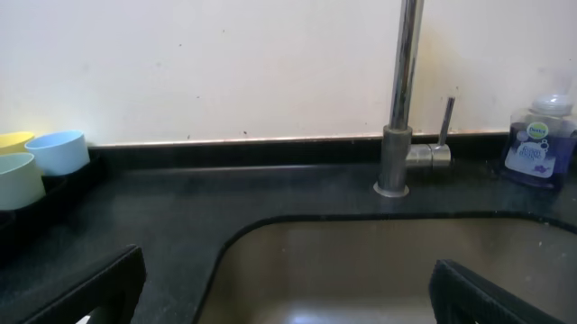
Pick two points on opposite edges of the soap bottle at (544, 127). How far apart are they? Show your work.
Actual size ≈ 12.3 cm
Edges: (531, 184), (552, 95)
Size in the image = √((552 − 531)² + (184 − 95)²) = 91 px
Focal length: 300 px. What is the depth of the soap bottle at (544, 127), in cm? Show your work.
Depth = focal length × actual size ÷ size in the image = 300 × 12.3 ÷ 91 = 40.5 cm
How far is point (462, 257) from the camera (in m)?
0.387
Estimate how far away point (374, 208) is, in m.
0.383
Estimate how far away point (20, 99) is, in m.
0.496
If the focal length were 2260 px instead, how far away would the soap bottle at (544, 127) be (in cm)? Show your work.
Depth = focal length × actual size ÷ size in the image = 2260 × 12.3 ÷ 91 = 305.5 cm
